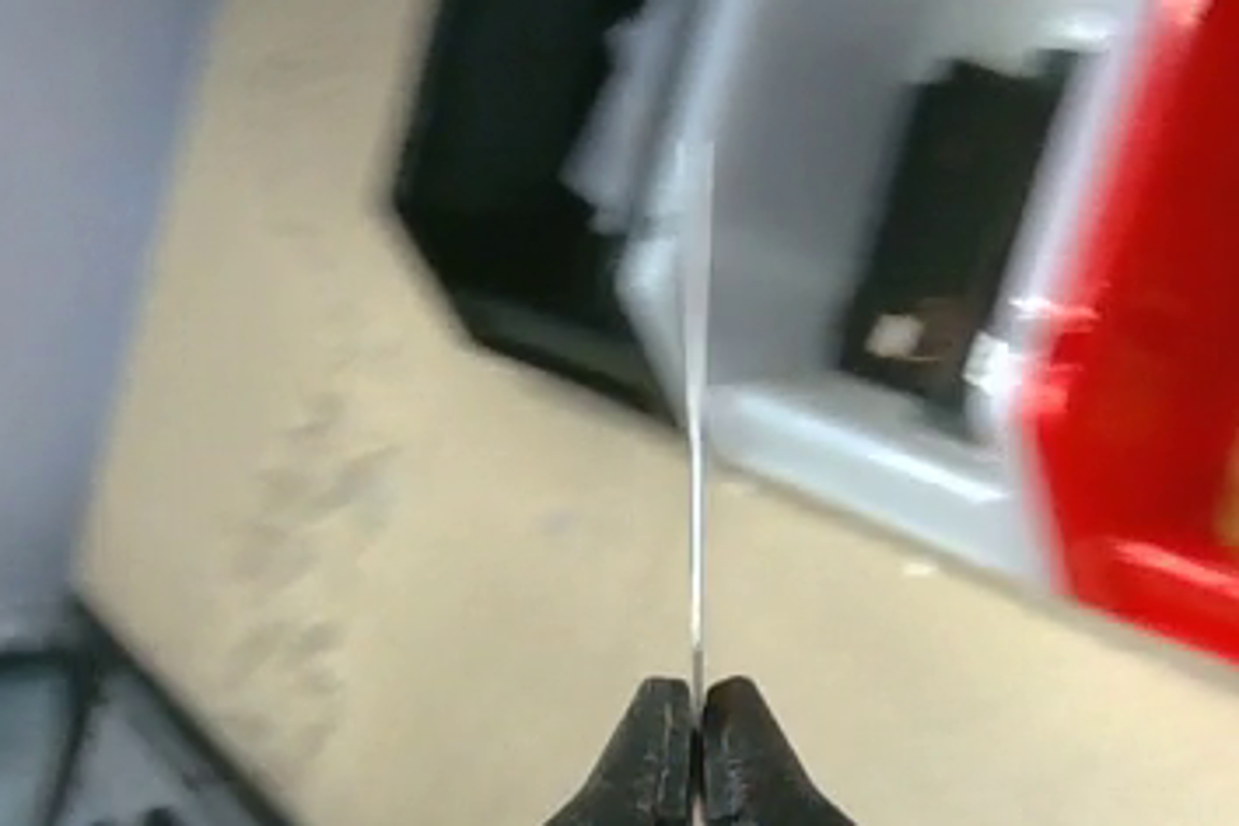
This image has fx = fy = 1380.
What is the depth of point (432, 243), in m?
0.445
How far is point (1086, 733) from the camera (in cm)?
35.6
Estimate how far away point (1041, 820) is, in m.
0.363
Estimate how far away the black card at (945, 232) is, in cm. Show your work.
Actual span ≈ 8.9 cm
Edges: (895, 386), (999, 70)
Span in pixels = sqrt((999 - 895)^2 + (386 - 70)^2) = 333 px
Depth = focal length * actual span / span in pixels = 1380 * 8.9 / 333 = 36.9 cm
